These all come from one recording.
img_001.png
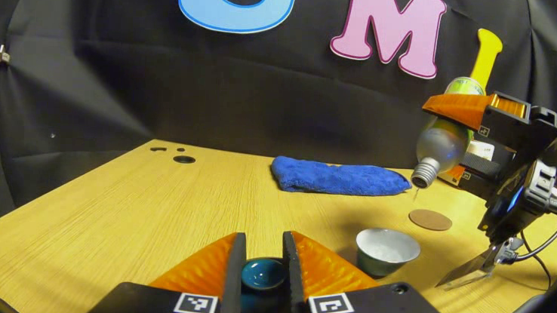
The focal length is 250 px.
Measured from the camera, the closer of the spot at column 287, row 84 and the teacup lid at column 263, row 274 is the teacup lid at column 263, row 274.
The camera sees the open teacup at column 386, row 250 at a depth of 24 cm.
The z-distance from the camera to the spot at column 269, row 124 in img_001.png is 63 cm.
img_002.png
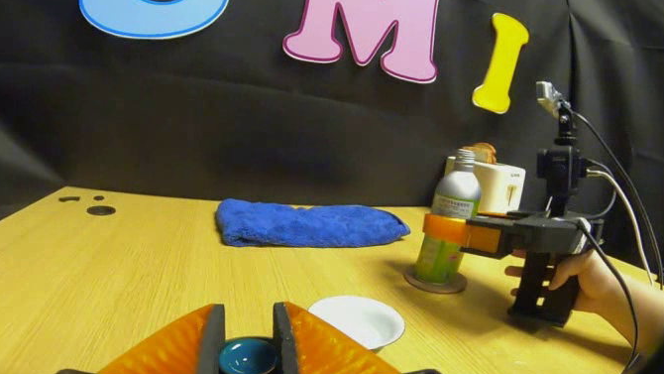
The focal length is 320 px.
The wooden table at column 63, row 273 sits 24 cm from the camera.
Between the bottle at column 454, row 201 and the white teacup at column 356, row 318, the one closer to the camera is the white teacup.
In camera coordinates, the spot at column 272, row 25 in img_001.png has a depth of 49 cm.
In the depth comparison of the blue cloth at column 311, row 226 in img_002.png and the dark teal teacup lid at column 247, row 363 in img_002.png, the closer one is the dark teal teacup lid.
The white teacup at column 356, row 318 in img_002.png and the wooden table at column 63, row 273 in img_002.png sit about 30 cm from each other.
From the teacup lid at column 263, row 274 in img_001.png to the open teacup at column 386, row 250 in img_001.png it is 20 cm.
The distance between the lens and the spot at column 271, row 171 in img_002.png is 63 cm.
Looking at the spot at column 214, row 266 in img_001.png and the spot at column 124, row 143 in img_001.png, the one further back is the spot at column 124, row 143 in img_001.png.
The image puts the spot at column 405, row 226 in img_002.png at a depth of 58 cm.
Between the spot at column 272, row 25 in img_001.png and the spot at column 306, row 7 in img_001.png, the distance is 10 cm.
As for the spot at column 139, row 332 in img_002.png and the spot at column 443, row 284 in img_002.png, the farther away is the spot at column 443, row 284 in img_002.png.
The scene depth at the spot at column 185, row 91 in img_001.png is 57 cm.
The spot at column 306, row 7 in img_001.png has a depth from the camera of 48 cm.
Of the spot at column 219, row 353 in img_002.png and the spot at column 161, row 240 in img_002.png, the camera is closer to the spot at column 219, row 353 in img_002.png.
